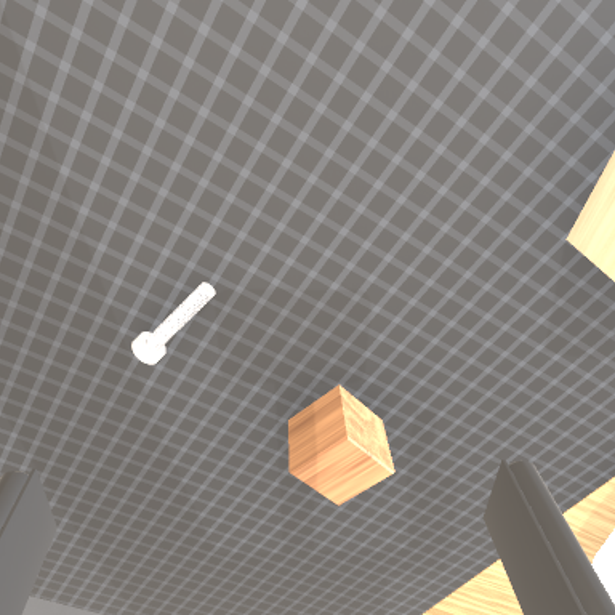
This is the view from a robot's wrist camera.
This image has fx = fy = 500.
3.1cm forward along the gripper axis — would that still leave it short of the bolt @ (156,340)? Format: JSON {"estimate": true}
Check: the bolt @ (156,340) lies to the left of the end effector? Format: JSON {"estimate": true}
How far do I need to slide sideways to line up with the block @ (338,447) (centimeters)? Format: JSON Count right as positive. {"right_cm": 2.3}
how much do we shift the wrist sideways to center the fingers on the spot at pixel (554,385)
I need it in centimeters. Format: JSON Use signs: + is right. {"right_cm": 11.4}
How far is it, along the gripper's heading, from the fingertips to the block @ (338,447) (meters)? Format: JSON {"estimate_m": 0.046}
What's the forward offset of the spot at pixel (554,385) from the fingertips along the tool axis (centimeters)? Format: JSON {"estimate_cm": 7.3}
